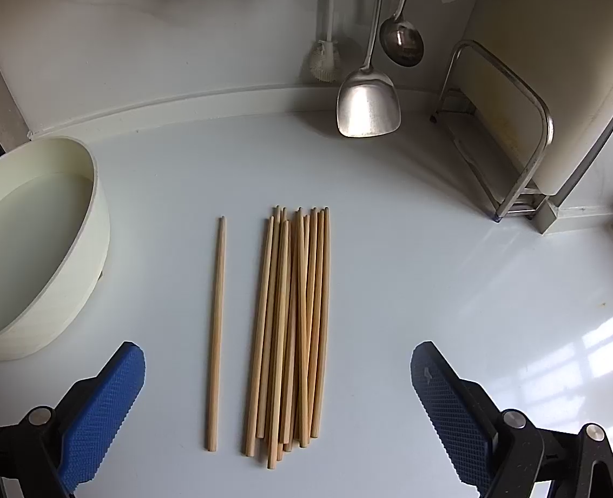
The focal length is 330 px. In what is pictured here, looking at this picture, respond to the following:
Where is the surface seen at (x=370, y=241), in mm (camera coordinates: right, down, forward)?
(69, -8, 354)

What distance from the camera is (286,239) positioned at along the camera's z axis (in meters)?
0.335

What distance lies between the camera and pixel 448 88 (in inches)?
17.45

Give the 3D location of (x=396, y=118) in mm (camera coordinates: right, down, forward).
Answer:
(129, -183, 431)

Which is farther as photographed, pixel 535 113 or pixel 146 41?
pixel 146 41

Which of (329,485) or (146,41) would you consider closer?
(329,485)

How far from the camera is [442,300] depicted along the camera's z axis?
321 millimetres

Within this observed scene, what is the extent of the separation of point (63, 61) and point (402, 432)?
1.963 feet

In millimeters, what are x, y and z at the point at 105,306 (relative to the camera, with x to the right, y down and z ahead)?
(-200, 57, 286)

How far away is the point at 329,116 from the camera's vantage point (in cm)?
47.6

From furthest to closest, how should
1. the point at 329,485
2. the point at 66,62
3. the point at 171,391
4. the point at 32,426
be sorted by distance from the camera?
the point at 66,62, the point at 171,391, the point at 329,485, the point at 32,426

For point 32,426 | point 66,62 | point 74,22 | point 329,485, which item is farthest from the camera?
point 66,62

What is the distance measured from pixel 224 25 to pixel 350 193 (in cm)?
27.6

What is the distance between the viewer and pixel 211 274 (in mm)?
317

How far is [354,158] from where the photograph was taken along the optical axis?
1.397ft

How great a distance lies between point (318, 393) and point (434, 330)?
129 mm

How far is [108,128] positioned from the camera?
42.2cm

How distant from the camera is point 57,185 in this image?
338 millimetres

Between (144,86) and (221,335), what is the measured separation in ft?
1.205

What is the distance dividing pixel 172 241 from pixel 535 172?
43.1 cm

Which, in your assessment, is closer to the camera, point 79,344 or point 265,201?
point 79,344

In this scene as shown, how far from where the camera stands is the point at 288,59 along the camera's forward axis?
16.42 inches

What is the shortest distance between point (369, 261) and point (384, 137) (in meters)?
0.218
